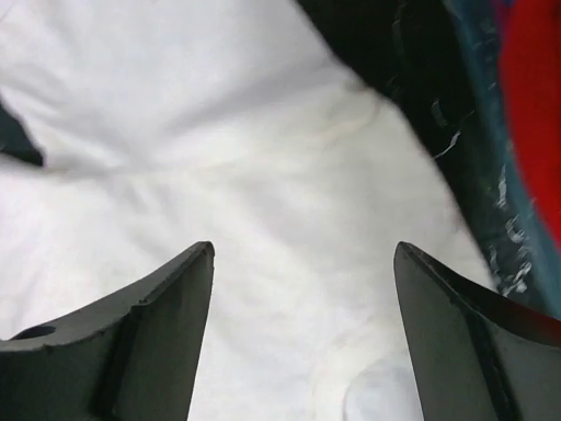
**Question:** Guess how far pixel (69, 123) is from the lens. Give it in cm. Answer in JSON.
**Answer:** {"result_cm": 28}

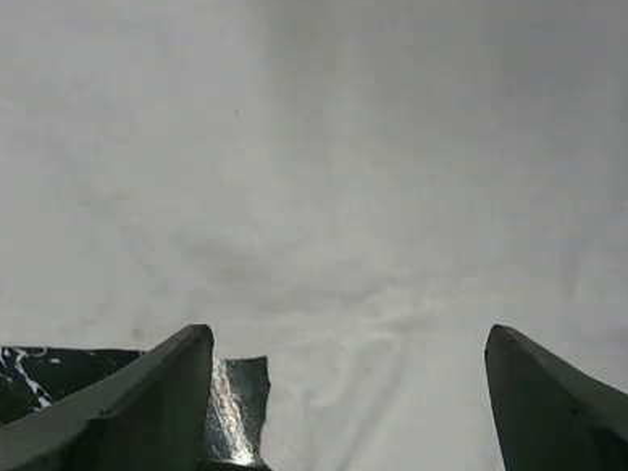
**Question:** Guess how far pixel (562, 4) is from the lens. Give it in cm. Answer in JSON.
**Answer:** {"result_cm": 18}

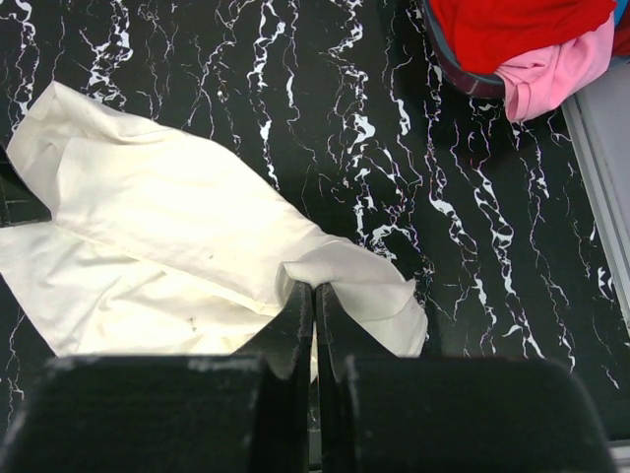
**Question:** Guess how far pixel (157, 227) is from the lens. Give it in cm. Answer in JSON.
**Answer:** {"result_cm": 46}

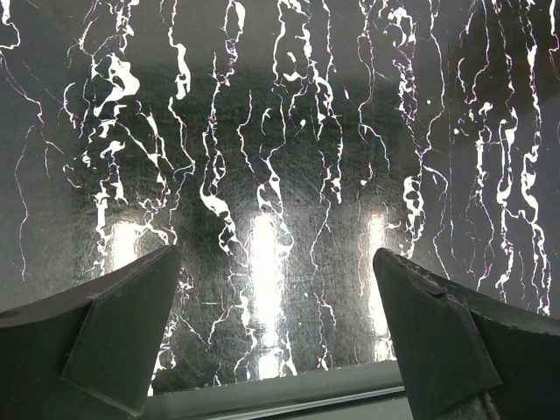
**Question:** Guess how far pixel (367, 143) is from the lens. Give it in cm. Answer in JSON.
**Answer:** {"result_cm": 37}

